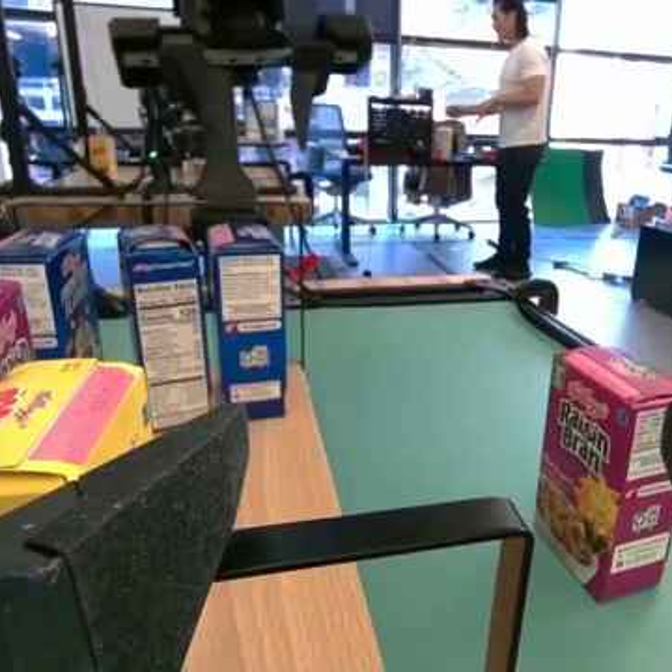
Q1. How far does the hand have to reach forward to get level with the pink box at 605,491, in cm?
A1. 17.3 centimetres.

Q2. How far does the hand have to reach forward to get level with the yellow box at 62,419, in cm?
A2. 4.2 centimetres.

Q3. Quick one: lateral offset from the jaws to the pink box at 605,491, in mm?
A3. 90 millimetres to the right.

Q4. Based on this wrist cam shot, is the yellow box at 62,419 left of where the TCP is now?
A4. Yes.

